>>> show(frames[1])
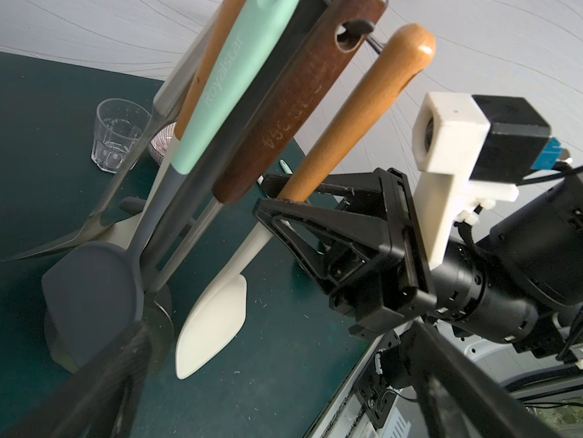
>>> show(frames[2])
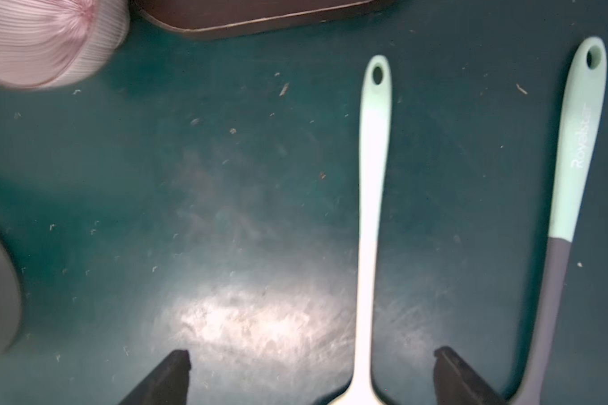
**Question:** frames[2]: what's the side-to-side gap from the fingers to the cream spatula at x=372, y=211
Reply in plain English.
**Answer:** Looks like 4.2 centimetres to the right.

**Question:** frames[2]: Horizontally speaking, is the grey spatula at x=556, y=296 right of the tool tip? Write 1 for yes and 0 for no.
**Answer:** 1

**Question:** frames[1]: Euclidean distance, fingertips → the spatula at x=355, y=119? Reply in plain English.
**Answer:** 9.5 centimetres from the fingertips.

